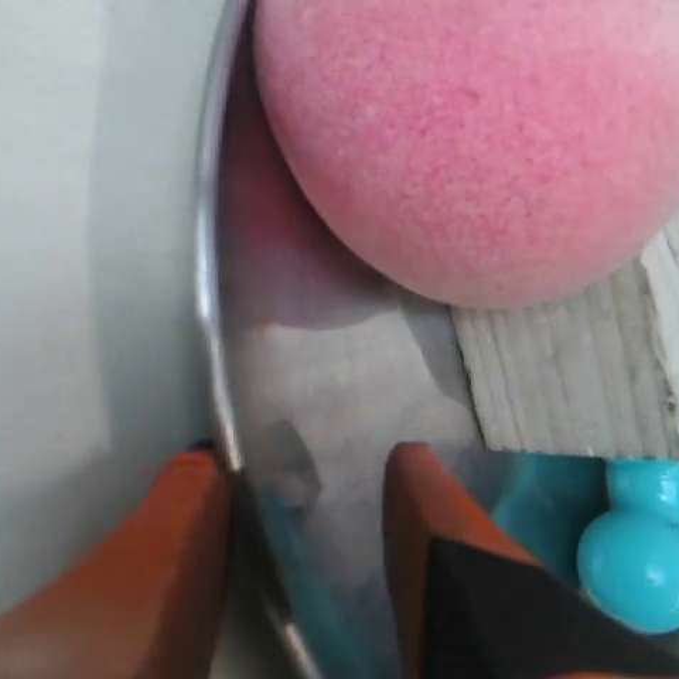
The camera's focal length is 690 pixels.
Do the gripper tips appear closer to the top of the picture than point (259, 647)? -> Yes.
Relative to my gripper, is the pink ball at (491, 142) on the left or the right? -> Right.
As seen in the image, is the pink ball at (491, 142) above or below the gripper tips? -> Above.
